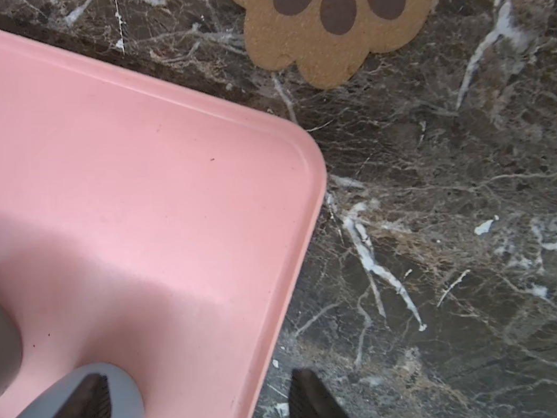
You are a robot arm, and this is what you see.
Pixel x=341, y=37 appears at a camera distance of 212mm.
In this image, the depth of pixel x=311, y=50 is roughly 211mm.
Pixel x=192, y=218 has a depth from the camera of 223mm.
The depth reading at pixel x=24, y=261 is 216mm.
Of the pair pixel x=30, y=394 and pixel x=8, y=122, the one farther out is pixel x=30, y=394.
